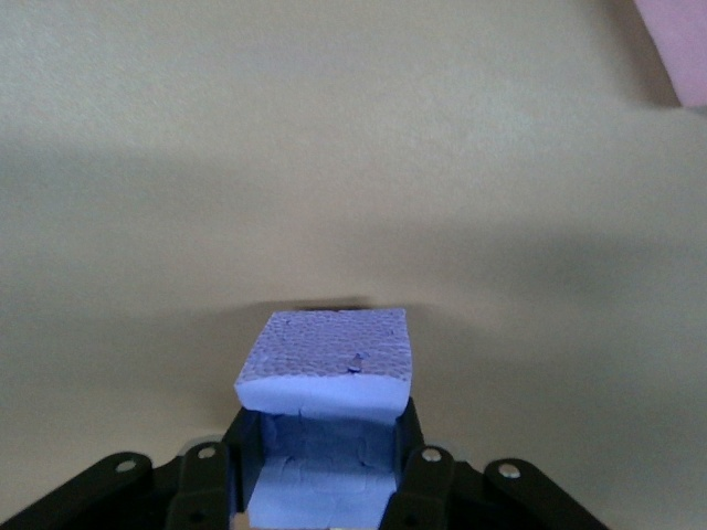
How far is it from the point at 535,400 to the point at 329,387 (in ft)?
0.510

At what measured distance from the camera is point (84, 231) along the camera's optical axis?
193 mm

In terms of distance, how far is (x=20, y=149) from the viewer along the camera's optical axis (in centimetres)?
18.2

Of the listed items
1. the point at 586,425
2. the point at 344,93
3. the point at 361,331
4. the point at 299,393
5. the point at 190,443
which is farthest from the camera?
the point at 586,425

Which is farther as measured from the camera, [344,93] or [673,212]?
[673,212]

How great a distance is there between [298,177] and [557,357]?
170mm

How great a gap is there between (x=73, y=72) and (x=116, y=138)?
1.18 inches

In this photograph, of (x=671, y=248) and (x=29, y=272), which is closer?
(x=29, y=272)

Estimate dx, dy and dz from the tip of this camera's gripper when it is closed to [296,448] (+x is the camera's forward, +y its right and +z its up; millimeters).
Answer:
(-20, -10, 2)

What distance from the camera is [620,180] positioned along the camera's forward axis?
21.6 cm

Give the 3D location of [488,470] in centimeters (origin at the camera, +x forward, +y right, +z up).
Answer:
(10.9, 3.4, -5.2)

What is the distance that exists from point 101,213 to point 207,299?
0.199 feet

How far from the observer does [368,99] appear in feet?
0.635

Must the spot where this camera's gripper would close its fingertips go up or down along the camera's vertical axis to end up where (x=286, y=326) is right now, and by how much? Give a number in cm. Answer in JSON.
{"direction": "up", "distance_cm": 3.9}

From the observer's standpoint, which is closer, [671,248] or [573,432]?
[671,248]

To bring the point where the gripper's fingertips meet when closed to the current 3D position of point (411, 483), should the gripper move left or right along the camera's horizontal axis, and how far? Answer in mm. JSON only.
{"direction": "right", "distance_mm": 23}

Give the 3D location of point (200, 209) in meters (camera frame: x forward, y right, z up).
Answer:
(0.197, -0.072, 0.028)

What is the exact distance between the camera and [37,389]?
0.208 meters

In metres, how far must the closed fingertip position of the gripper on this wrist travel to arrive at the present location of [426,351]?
0.081

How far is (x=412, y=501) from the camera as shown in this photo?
0.294 ft

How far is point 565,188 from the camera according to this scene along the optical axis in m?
0.214

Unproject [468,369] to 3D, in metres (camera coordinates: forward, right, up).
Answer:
(0.232, 0.061, -0.054)

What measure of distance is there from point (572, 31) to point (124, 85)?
20.2 cm

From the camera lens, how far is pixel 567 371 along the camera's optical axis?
0.239 meters

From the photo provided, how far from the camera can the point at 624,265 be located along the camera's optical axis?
228 mm

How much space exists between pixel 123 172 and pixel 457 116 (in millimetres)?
154

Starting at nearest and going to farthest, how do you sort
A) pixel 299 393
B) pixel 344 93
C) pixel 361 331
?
pixel 299 393 → pixel 361 331 → pixel 344 93
